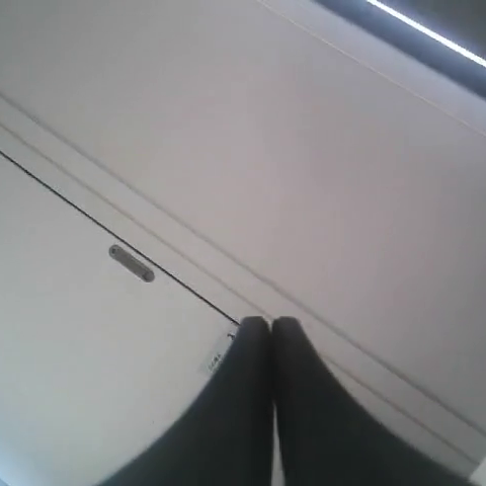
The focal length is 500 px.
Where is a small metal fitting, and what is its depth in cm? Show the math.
Location: (130, 263)
Edges: (109, 247), (153, 279)
Apparent size = sqrt((153 - 109)**2 + (279 - 247)**2) = 54 px
Real size ~ 12.4 cm
Depth = focal length * real size / apparent size = 500 * 12.4 / 54 = 114.8 cm
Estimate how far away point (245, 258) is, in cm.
116.0
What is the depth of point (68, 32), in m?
1.23
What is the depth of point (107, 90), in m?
1.21
